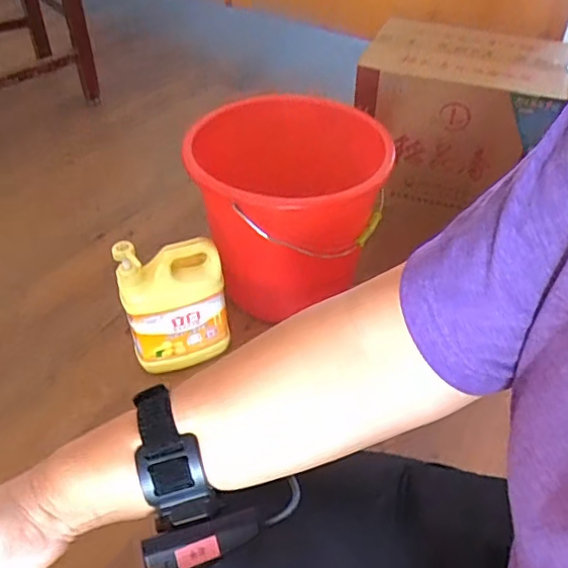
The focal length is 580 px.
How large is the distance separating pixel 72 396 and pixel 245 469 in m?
0.658

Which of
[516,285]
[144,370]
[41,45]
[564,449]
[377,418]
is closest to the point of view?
[564,449]

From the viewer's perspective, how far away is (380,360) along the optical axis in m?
0.331

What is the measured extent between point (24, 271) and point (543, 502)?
109.0 cm

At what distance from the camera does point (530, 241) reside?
259 millimetres

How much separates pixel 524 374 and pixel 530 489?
55mm

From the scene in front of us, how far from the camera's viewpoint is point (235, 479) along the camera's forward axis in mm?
344

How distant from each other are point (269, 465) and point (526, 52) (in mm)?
1078

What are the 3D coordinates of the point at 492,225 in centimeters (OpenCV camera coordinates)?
(10.0, -2.8, 27.3)

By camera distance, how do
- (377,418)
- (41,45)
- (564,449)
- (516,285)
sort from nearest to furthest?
(564,449) < (516,285) < (377,418) < (41,45)

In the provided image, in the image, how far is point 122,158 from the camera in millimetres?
1304

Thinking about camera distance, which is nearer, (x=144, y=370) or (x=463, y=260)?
(x=463, y=260)

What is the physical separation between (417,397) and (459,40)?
3.420ft

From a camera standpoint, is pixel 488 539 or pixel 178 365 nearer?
pixel 488 539

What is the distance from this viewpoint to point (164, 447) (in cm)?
33.0

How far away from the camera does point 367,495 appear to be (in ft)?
1.487

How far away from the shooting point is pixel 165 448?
0.330 m

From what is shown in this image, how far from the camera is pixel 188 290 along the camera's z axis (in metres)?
0.825

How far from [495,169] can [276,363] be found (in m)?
0.945

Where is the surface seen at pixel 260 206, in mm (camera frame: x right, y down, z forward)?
(-32, -105, 781)

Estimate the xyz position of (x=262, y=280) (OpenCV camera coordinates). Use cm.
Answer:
(-3.5, -0.6, 93.3)

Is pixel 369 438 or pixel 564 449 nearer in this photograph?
pixel 564 449

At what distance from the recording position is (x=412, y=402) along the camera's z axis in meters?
0.334
